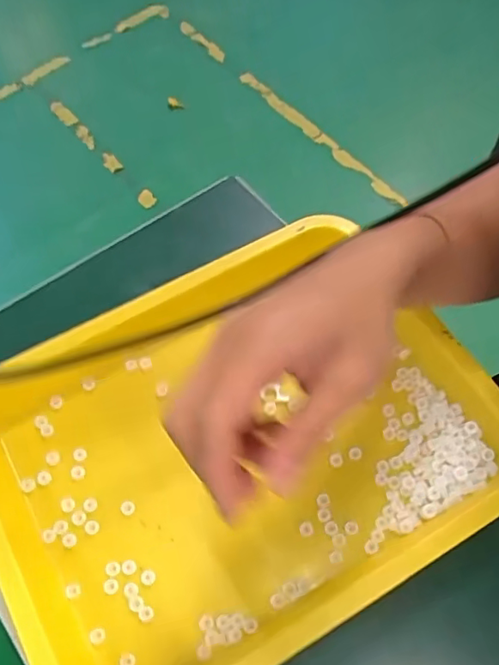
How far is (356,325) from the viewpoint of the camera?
9.00 inches

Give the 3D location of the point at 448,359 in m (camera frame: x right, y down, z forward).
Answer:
(0.140, 0.020, 0.372)

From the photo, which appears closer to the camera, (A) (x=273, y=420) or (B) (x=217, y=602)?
(A) (x=273, y=420)

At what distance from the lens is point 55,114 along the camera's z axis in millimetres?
1788

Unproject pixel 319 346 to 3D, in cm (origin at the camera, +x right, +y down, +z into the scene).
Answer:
(2.9, 0.6, 22.1)

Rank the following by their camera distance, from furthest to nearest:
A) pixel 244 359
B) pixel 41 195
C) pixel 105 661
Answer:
1. pixel 41 195
2. pixel 105 661
3. pixel 244 359

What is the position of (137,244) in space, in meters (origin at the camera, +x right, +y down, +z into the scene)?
(-0.094, -0.072, 0.492)

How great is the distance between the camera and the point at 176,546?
0.34 meters

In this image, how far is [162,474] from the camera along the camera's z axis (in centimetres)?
36.4

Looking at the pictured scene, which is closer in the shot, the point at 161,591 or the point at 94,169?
the point at 161,591

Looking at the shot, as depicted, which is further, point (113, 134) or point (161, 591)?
point (113, 134)

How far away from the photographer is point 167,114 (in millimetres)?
1788

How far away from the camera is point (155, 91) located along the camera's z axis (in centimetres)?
177.8

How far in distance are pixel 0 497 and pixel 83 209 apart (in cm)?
151.8

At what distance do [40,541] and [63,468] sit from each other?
5.1 cm

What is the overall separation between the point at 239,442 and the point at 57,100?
73.42 inches

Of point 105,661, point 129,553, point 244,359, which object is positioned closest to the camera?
point 244,359

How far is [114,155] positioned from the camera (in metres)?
1.74

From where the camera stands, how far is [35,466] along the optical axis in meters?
0.38

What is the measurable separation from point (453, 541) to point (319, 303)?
18.2 centimetres

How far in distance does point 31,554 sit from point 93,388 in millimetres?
120

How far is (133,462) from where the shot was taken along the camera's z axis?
1.225ft

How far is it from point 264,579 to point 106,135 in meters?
1.64
